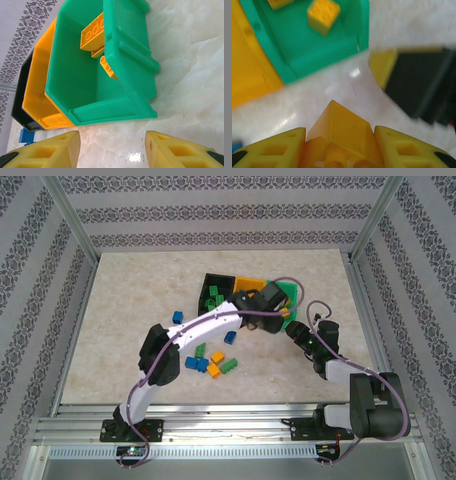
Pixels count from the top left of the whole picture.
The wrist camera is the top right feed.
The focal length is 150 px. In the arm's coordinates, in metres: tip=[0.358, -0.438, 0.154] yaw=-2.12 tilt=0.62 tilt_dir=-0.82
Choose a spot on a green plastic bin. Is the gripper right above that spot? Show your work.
Green plastic bin: at (313, 59)
Where the gripper would land: (339, 135)
Offset right in the image: about -0.015 m
Offset up in the image: about 0.071 m
Image right, in the arm's axes = (cos(yaw), sin(yaw)) = (cos(-2.12), sin(-2.12)) = (-0.522, -0.853)
Image up, in the arm's axes = (-sin(yaw), cos(yaw)) = (0.853, -0.522)
Move = offset right * image right + offset up * image up = -0.015 * (-0.522, -0.853) + 0.071 * (0.853, -0.522) = (0.068, -0.024) m
Target = tip + move = (0.358, -0.438) + (0.068, -0.024) = (0.426, -0.462) m
Distance to move = sqrt(0.068^2 + (-0.024)^2) = 0.072 m
Lined up (within 0.02 m)? 0.072 >= 0.02, so no
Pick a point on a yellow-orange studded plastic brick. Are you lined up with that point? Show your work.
Yellow-orange studded plastic brick: at (340, 125)
Where the gripper would land: (339, 135)
Offset right in the image: about -0.002 m
Offset up in the image: about 0.008 m
Image right, in the arm's axes = (cos(yaw), sin(yaw)) = (cos(-2.12), sin(-2.12)) = (-0.522, -0.853)
Image up, in the arm's axes = (-sin(yaw), cos(yaw)) = (0.853, -0.522)
Move = offset right * image right + offset up * image up = -0.002 * (-0.522, -0.853) + 0.008 * (0.853, -0.522) = (0.008, -0.002) m
Target = tip + move = (0.358, -0.438) + (0.008, -0.002) = (0.366, -0.440) m
Distance to move = sqrt(0.008^2 + (-0.002)^2) = 0.008 m
Lined up (within 0.02 m)? 0.008 < 0.02, so yes
